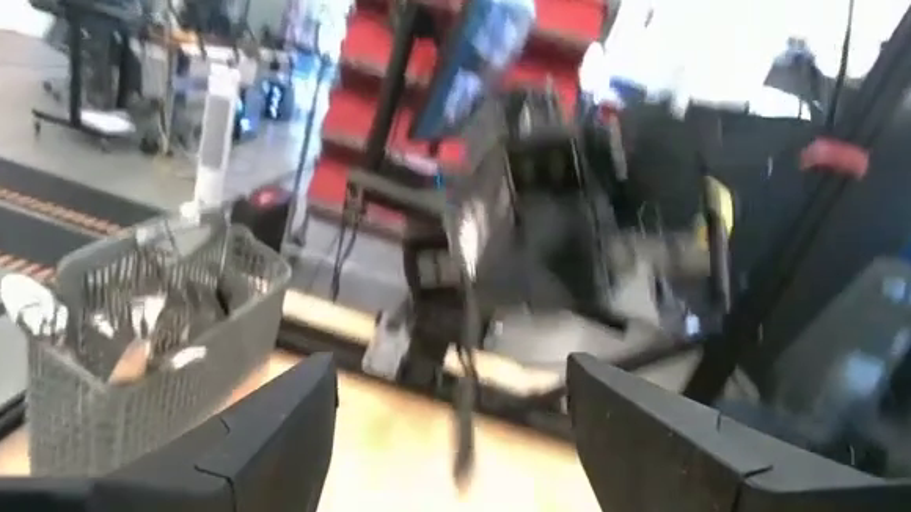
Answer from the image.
1. Tell me whether the basket at x=99, y=423 sits left of the fingers.
[A] No [B] Yes
B
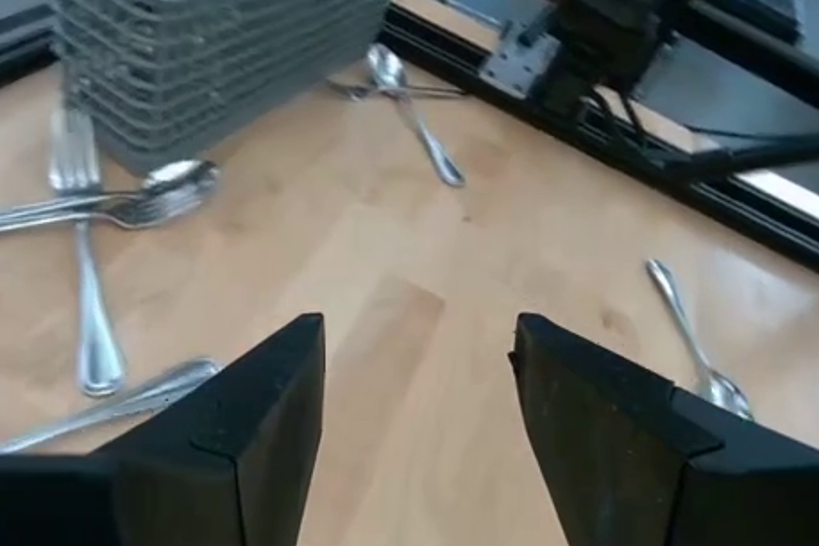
2. Tell me whether the basket at x=199, y=33 sits left of the fingers.
[A] No [B] Yes
B
